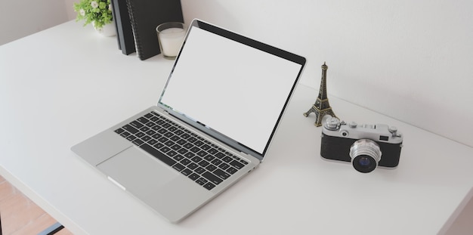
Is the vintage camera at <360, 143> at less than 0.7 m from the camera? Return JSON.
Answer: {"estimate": false}
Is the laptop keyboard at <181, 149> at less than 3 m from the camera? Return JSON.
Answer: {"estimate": true}
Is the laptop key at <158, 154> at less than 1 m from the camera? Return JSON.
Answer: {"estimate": false}
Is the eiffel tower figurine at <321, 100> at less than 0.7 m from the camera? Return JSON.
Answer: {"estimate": false}
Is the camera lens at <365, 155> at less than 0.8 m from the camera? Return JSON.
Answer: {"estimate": false}
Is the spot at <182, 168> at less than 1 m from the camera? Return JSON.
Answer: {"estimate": false}
